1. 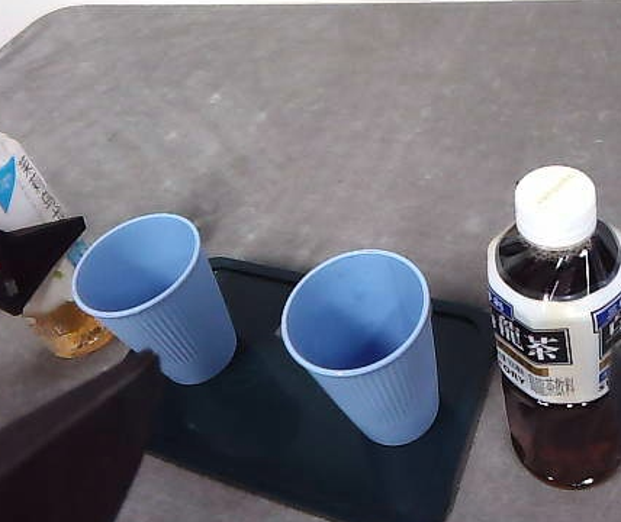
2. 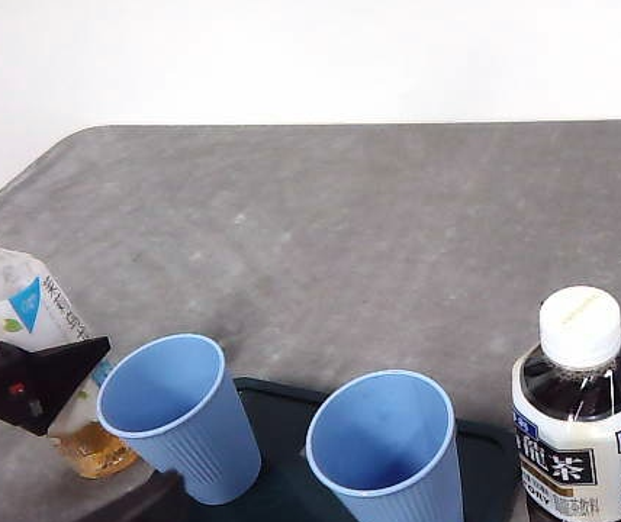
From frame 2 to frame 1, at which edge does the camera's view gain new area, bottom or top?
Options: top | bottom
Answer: bottom
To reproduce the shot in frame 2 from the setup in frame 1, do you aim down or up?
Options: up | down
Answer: up
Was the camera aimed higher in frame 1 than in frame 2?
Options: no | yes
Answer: no
